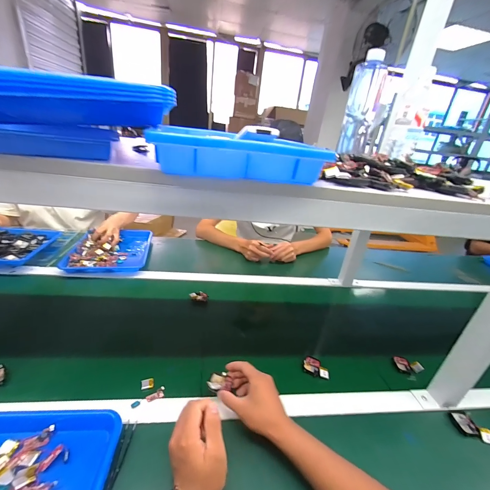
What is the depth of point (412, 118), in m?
0.59
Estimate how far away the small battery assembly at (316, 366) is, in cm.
58.0
